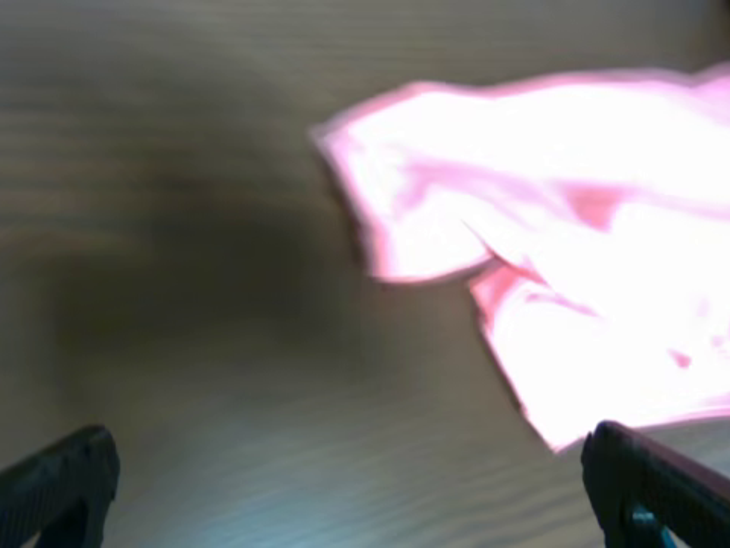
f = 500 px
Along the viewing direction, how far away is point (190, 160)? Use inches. around 8.3 inches
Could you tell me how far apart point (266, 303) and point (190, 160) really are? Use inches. around 2.8 inches
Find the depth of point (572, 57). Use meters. around 0.308 meters
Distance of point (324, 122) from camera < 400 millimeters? yep
